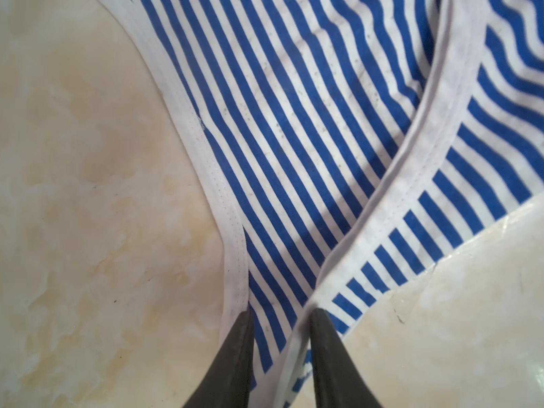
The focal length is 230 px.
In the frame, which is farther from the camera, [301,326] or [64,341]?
[64,341]

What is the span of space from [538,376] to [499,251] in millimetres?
63

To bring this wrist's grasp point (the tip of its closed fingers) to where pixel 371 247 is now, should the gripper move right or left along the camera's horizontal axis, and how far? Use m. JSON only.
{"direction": "right", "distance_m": 0.045}

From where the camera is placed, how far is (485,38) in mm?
84

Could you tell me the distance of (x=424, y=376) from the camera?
0.119m

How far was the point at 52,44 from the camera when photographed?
129 millimetres

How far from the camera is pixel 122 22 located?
0.122 metres

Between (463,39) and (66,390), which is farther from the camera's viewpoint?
(66,390)

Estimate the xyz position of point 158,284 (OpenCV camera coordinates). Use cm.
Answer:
(-6.3, 4.2, 13.3)

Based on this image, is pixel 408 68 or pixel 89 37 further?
pixel 89 37

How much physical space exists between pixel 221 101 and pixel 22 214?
135 millimetres

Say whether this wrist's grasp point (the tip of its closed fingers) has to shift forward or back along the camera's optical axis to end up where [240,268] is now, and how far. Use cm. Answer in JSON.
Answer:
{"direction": "forward", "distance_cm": 2.8}

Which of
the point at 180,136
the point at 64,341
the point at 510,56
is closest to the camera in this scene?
the point at 510,56

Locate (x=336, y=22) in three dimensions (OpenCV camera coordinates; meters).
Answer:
(0.029, -0.077, 0.100)

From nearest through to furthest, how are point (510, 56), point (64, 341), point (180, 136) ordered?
point (510, 56) < point (180, 136) < point (64, 341)

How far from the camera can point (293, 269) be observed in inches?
4.67

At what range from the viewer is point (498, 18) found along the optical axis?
0.083 metres

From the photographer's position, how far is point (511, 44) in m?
0.083

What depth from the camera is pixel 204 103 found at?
0.119 meters

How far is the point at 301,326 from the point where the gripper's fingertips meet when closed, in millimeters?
12

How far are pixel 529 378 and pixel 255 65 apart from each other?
20.0 cm

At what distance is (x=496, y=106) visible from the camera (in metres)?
0.088

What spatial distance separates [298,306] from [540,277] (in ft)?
0.386

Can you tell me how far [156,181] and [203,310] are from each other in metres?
0.072

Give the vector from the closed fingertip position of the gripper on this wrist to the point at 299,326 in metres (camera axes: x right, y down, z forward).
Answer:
(0.010, 0.002, 0.005)

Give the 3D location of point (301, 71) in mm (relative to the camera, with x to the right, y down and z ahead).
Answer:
(14, -59, 106)

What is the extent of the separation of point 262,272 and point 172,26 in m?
0.130
